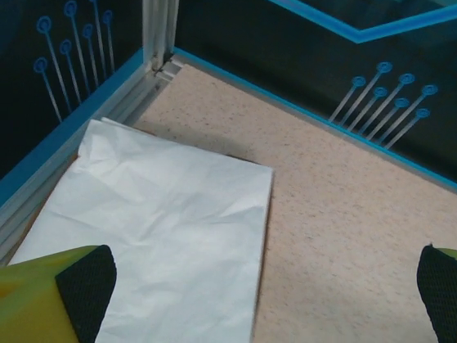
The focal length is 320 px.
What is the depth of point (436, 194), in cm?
51.9
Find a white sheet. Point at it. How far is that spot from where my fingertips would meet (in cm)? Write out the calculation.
Where the fingertips would meet: pixel (265, 263), depth: about 9.3 cm
White sheet: pixel (178, 211), depth: about 31.6 cm
Ahead = object depth - fingertip depth = 31.6 - 9.3 = 22.3 cm
Right of the fingertips: about -8.4 cm
Down from the fingertips: about 3.1 cm
Distance = sqrt(ahead^2 + right^2 + down^2) = sqrt(22.3^2 + (-8.4)^2 + 3.1^2) = 24.0 cm
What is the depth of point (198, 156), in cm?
35.3
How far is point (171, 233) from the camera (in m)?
0.30
